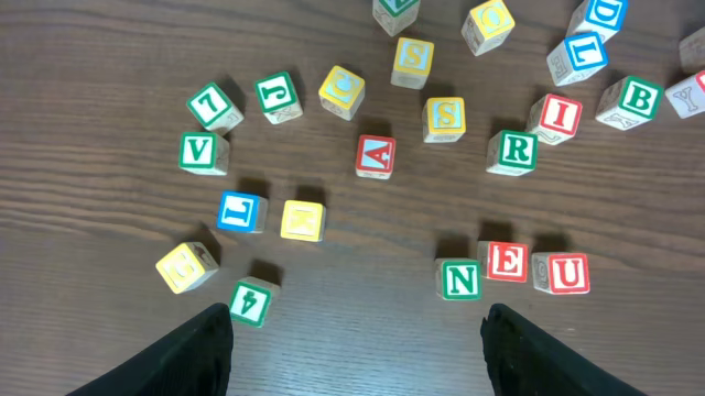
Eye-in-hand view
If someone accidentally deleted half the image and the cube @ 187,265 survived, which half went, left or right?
Right.
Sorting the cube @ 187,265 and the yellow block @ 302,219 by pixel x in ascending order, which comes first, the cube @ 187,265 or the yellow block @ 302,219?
The cube.
